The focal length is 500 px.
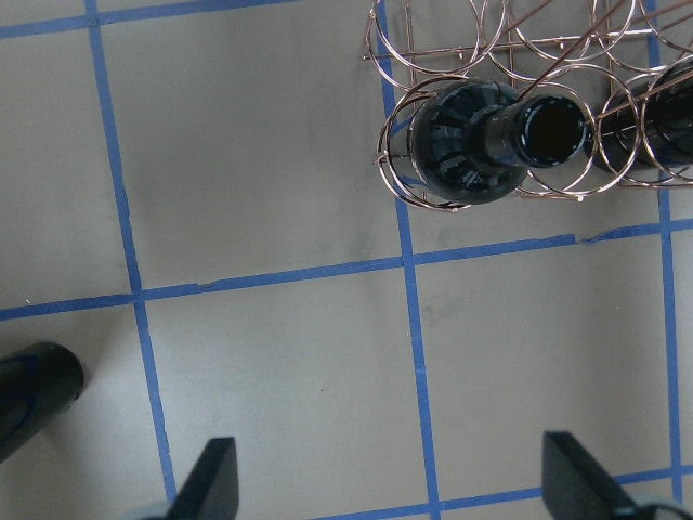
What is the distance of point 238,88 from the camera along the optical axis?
1.412 ft

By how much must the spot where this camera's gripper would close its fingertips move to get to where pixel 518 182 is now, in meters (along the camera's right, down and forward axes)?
(0.084, -0.103, 0.126)

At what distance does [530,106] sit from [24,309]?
0.455 m

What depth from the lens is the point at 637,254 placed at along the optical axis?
1.500 feet

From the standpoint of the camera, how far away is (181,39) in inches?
16.71

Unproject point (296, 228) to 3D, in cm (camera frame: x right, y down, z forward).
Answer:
(-5.1, -2.6, 44.6)

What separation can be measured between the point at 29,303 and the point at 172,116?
0.695 feet

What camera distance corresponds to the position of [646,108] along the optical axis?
0.341m

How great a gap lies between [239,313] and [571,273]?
304 mm

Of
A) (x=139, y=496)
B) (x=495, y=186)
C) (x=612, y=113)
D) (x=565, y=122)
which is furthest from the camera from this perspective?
(x=139, y=496)

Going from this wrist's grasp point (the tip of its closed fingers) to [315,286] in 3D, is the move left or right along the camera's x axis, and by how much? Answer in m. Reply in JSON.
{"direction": "left", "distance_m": 0.045}

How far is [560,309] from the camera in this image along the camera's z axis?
1.512ft

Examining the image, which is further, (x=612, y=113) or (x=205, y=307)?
(x=205, y=307)

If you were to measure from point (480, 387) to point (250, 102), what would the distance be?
33.0 centimetres

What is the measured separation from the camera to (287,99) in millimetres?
433

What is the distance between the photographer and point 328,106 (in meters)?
0.435

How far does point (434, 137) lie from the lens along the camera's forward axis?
0.286m

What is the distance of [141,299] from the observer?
0.449 metres

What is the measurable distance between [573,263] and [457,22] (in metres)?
0.237

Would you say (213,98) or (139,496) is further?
(139,496)

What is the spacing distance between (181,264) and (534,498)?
399 mm

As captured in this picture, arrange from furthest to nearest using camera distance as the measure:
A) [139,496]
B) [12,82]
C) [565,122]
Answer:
[139,496] > [12,82] > [565,122]

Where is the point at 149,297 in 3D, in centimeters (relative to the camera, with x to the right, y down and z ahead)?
(-18.2, 3.6, 44.9)

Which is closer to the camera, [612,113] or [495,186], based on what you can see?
[495,186]

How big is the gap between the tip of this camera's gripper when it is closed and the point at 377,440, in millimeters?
330

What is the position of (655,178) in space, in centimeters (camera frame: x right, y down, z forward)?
(27.0, -7.0, 44.6)

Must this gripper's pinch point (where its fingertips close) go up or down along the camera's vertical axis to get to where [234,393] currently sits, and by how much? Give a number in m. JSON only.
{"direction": "down", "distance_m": 0.066}
